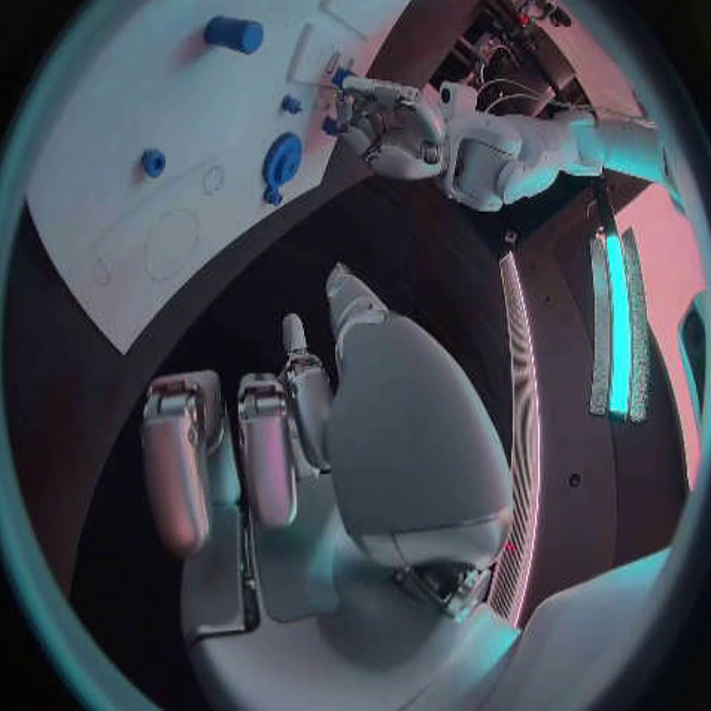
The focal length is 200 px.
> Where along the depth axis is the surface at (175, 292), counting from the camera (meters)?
Around 0.185 meters.
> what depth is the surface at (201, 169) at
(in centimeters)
That's 11.6 centimeters.
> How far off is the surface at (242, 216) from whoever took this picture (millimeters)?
Somewhere near 218 millimeters.
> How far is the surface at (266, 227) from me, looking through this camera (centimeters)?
Estimated at 31.0 centimeters.
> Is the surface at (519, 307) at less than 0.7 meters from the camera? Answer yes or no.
No
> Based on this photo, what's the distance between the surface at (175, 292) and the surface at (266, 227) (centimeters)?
The distance is about 18.6 centimeters.
